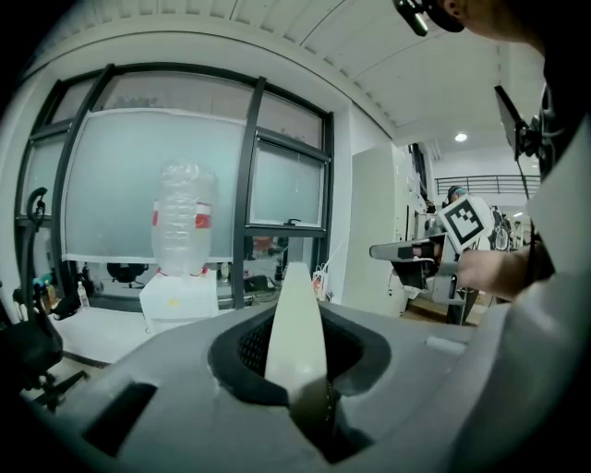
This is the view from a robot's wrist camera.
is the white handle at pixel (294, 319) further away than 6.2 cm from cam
yes

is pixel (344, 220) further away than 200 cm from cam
no

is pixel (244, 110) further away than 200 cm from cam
no

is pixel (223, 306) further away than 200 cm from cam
no

